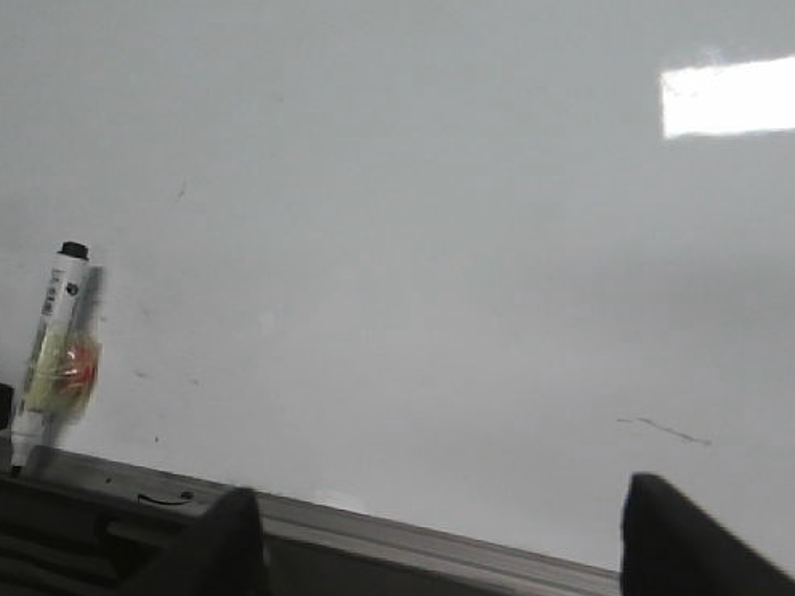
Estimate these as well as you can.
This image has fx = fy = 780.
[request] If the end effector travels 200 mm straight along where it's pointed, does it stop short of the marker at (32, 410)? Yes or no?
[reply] Yes
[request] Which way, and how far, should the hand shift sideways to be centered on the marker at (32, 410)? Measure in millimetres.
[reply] 219 left
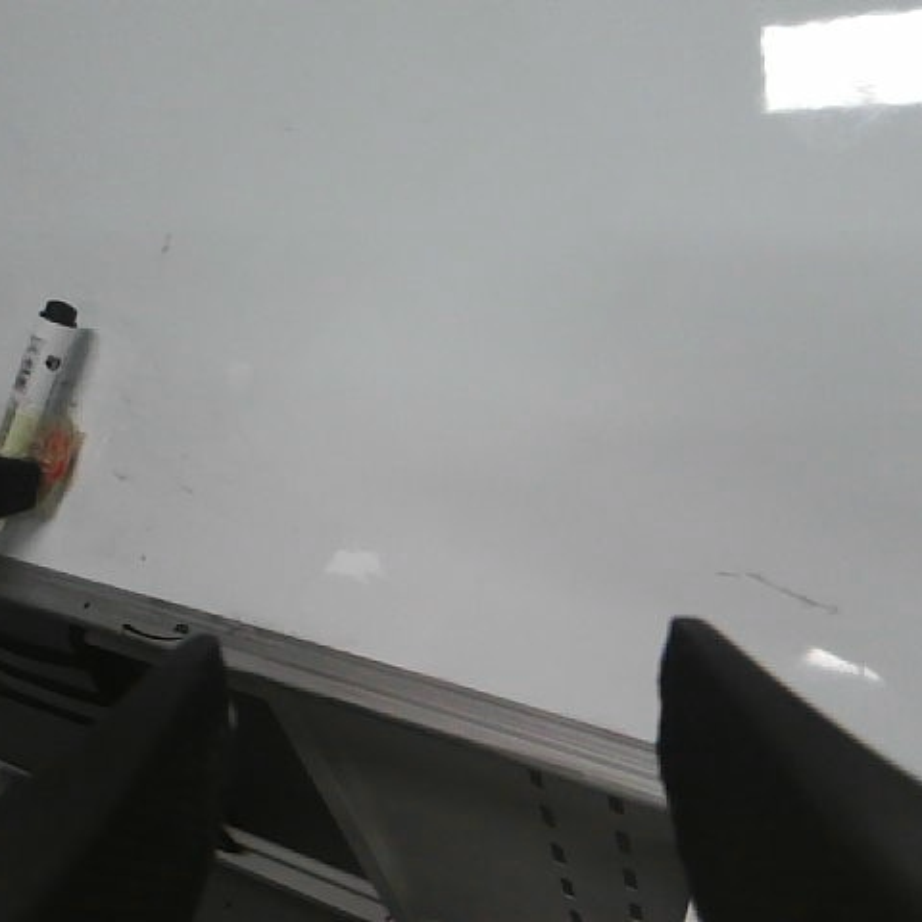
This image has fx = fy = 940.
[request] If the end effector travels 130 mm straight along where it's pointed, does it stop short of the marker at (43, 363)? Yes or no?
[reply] Yes
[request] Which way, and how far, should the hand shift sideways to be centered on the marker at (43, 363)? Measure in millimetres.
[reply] 174 left
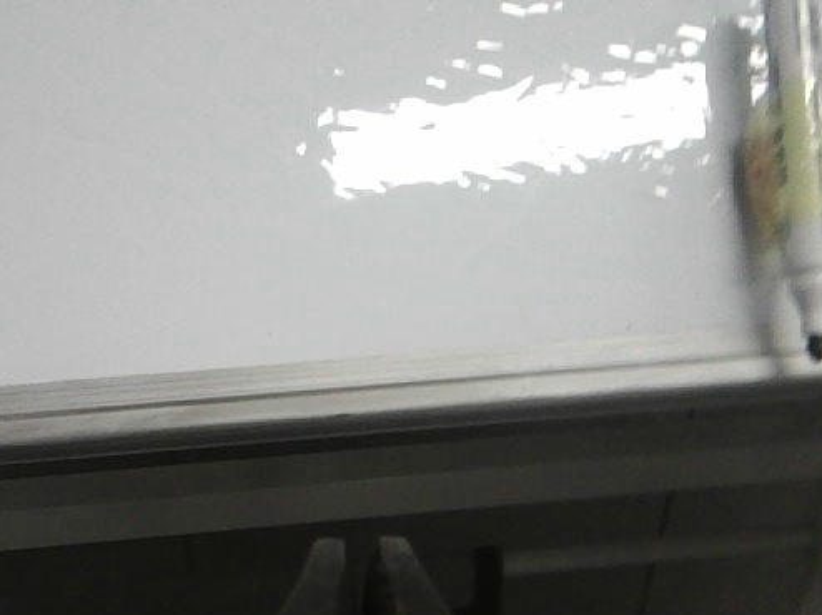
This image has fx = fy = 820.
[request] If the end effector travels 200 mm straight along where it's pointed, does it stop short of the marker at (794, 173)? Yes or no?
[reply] No
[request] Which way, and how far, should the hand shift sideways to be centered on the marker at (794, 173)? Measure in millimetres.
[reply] 133 right
